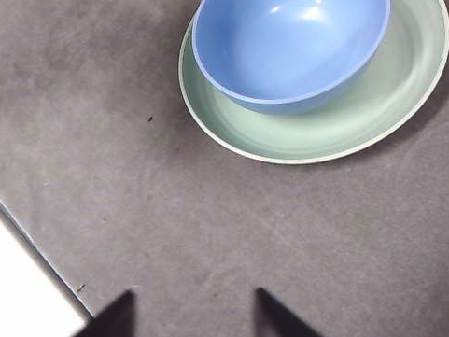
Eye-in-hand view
* **the bowl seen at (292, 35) ahead of fingertips along the approach axis:** 27.0 centimeters
* **jaw tip to the plate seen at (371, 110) distance:** 24.0 centimeters
* **side shift to align with the bowl:** 8.2 centimeters right
* **EE vertical move in image to aim at the bowl:** Up
